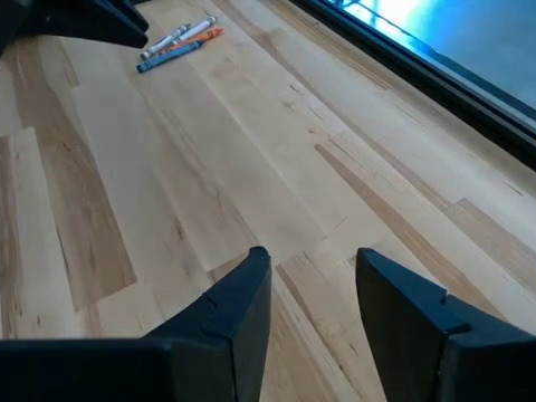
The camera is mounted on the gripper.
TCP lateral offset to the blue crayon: 16.4 cm left
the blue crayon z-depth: 42.4 cm
